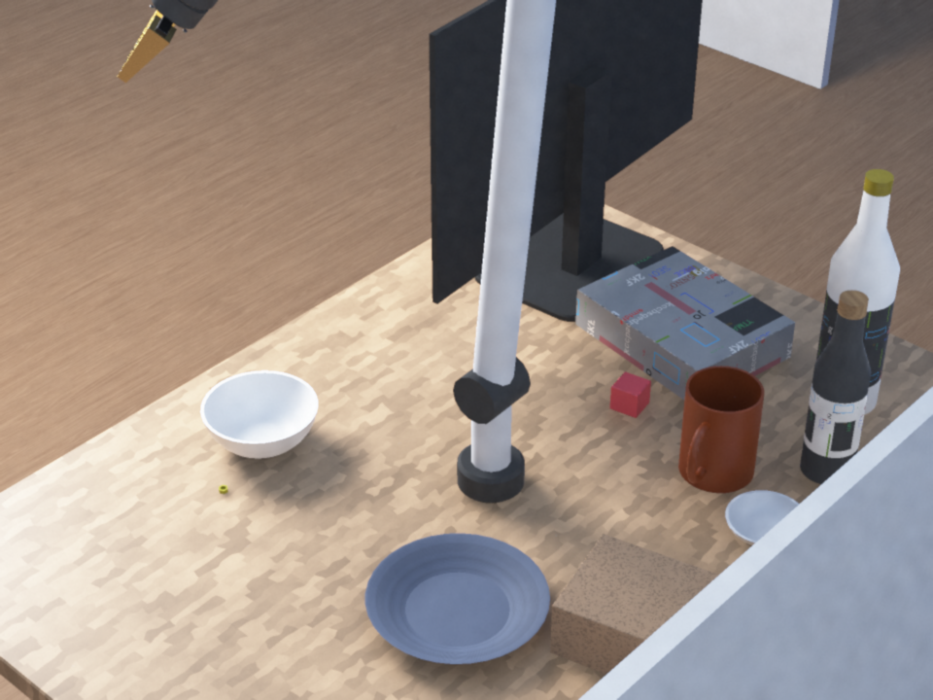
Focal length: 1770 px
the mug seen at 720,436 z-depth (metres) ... 1.90
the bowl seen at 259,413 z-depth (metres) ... 2.04
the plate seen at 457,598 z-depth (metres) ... 1.81
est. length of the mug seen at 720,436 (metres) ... 0.14
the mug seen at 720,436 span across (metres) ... 0.08
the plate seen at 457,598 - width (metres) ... 0.18
